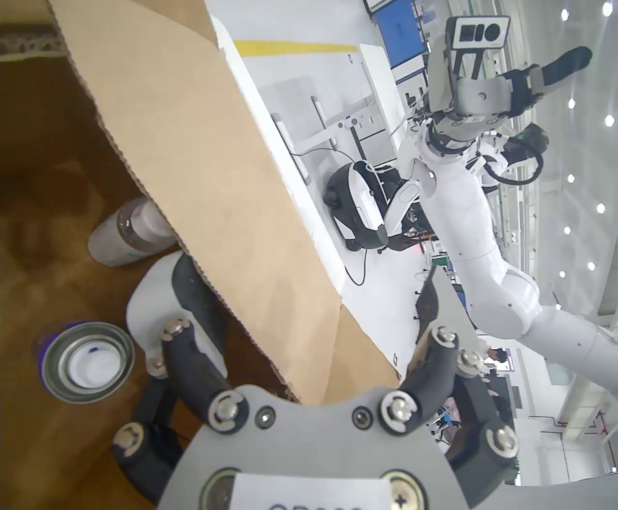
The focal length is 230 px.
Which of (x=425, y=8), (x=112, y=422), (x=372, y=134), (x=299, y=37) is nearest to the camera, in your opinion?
(x=112, y=422)

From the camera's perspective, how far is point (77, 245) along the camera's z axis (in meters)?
0.186

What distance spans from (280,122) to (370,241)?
3.610ft

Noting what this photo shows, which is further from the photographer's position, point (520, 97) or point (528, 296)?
point (528, 296)

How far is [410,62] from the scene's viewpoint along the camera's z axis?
5215 millimetres

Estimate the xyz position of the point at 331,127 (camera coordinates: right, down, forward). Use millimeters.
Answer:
(101, -742, 1324)

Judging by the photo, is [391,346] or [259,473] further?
[391,346]

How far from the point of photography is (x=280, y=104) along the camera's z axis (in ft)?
5.230

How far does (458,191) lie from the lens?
36.3 centimetres

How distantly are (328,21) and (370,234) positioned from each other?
2934 millimetres

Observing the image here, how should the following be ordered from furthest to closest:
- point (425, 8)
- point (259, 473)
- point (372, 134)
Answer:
1. point (425, 8)
2. point (372, 134)
3. point (259, 473)

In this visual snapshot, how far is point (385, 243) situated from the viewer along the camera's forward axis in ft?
6.368

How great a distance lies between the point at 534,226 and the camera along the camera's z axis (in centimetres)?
537.7

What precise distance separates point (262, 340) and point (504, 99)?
320 mm

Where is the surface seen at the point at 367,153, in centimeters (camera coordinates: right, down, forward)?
(61.7, -119.8, 268.6)

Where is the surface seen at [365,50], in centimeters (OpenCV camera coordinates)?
(24.6, -99.3, 107.1)

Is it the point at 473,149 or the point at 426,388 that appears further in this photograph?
the point at 473,149

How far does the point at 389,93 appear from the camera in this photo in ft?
4.466

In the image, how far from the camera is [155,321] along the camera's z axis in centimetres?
7.8

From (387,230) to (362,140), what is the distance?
1384 millimetres

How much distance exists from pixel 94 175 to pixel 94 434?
223 millimetres

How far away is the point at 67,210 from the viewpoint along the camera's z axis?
18.3cm

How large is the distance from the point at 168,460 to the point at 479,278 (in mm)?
500
